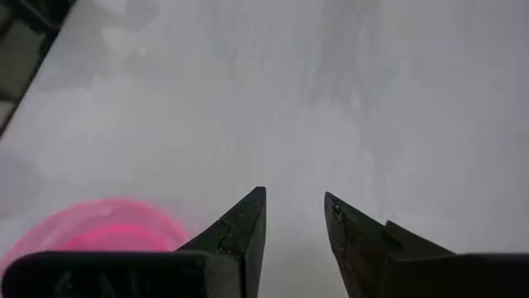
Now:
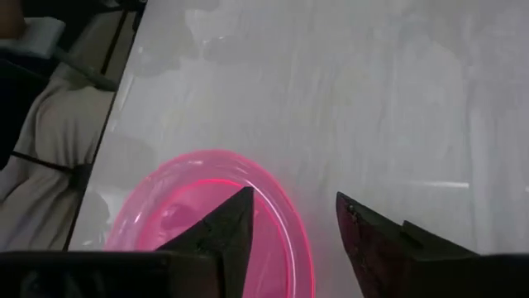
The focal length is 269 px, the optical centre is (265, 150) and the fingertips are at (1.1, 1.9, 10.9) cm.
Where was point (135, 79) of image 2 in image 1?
[38, 93]
